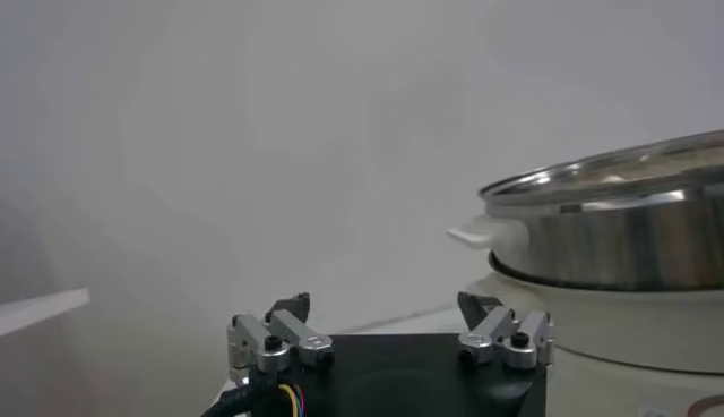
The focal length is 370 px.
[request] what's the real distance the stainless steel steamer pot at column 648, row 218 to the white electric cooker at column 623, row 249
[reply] 25 millimeters
